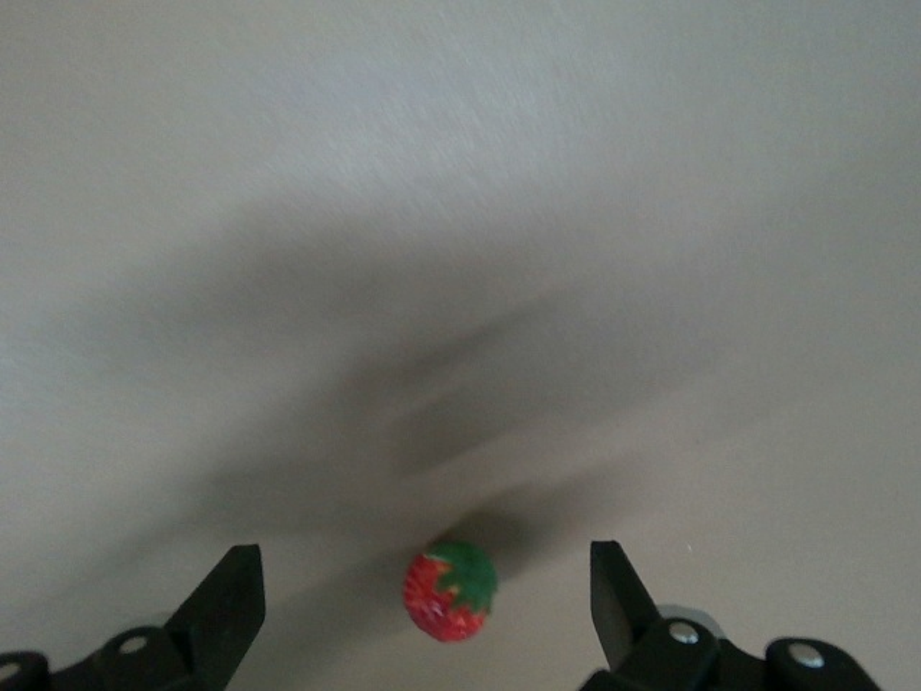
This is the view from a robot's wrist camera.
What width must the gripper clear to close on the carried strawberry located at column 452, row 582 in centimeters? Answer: Roughly 3.1 cm.
